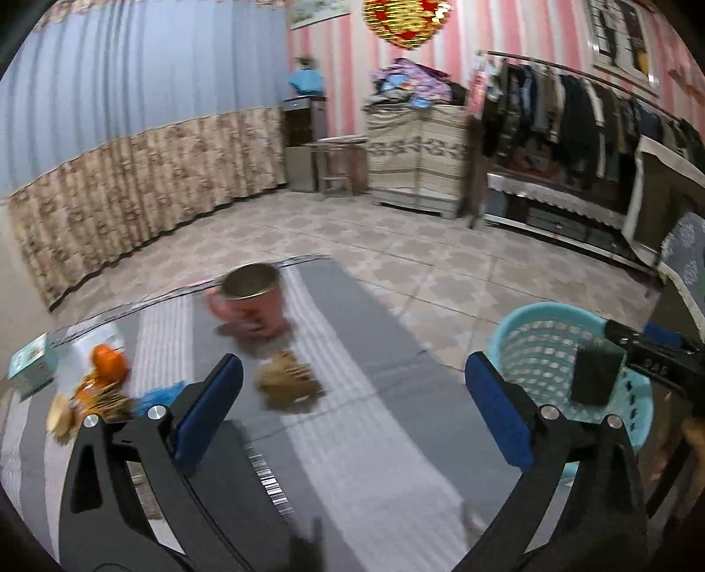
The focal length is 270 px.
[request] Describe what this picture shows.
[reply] A gripper with blue-padded fingers is over a grey-and-white striped cloth holding a pinkish-red mug, a crumpled brown item and other small objects, in a tiled room with curtains, a rack of hanging clothes and a light-blue plastic basket.
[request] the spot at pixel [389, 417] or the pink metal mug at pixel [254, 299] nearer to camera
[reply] spot at pixel [389, 417]
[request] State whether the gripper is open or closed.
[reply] The gripper is open.
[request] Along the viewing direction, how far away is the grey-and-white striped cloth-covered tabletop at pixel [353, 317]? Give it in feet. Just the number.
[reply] 1.1
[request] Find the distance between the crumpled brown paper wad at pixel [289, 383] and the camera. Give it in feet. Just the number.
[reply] 0.7
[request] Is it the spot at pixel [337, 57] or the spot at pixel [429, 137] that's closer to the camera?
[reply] spot at pixel [429, 137]
